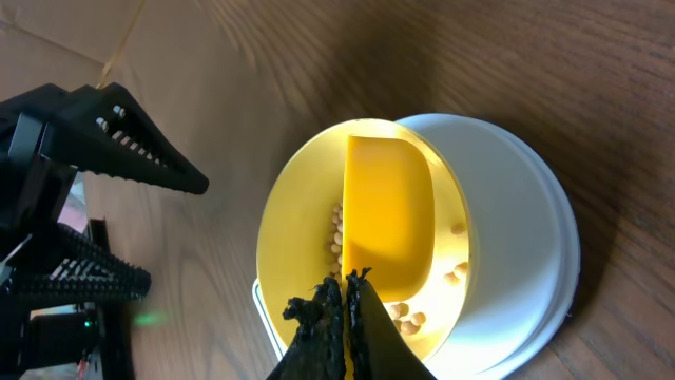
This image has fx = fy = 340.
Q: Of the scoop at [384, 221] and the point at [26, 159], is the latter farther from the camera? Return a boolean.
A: True
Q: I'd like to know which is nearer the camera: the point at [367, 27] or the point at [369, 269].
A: The point at [369, 269].
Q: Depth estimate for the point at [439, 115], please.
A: Approximately 0.192 metres.
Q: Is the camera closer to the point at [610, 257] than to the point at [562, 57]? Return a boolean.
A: True
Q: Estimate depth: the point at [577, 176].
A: Approximately 0.176 metres.
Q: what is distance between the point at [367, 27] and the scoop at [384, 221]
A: Approximately 0.232 metres.
